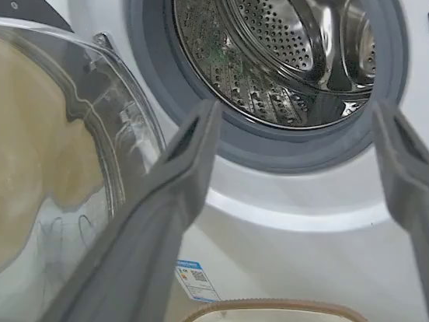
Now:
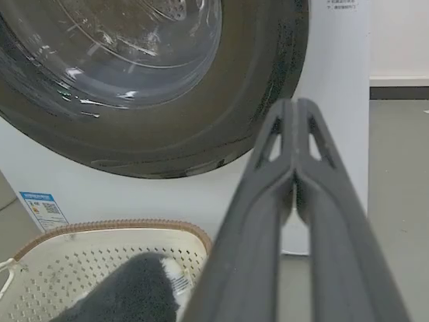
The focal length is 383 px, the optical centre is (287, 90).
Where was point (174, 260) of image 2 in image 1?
out of view
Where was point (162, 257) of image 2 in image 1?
out of view
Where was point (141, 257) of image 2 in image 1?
out of view
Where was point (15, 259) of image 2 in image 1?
out of view
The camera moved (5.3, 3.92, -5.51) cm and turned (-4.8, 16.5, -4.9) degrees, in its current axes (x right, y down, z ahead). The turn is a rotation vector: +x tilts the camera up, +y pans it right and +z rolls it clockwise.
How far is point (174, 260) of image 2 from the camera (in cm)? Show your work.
Same point in image 1: out of view, so can't triangulate
Depth: about 55.4 cm
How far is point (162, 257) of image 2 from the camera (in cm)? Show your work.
Same point in image 1: out of view, so can't triangulate
Depth: about 54.7 cm
